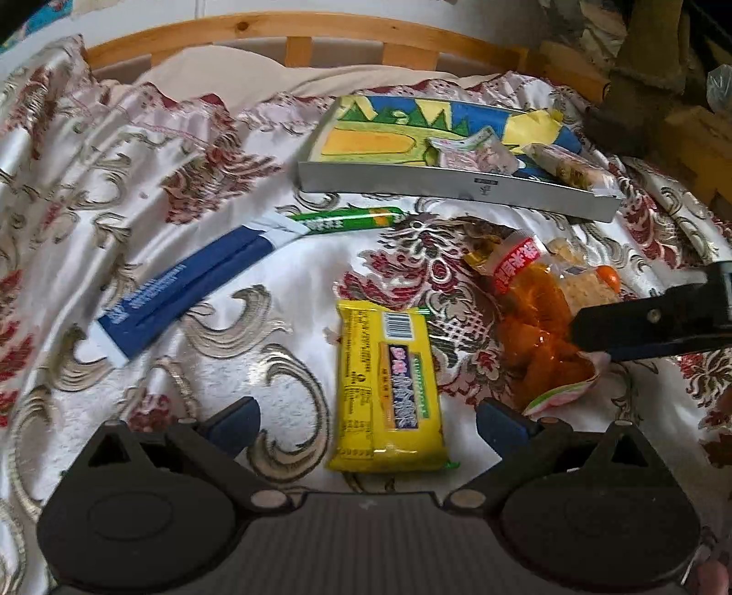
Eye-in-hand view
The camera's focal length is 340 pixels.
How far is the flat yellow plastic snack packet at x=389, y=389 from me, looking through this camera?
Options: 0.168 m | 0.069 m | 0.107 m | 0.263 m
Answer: 0.168 m
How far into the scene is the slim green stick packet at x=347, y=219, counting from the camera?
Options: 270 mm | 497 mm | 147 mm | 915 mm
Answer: 270 mm
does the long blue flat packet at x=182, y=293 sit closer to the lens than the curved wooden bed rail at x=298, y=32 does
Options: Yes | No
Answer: Yes
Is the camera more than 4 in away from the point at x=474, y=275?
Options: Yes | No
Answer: Yes
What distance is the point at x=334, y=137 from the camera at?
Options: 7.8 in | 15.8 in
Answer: 15.8 in
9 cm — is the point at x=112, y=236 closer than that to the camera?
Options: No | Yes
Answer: No
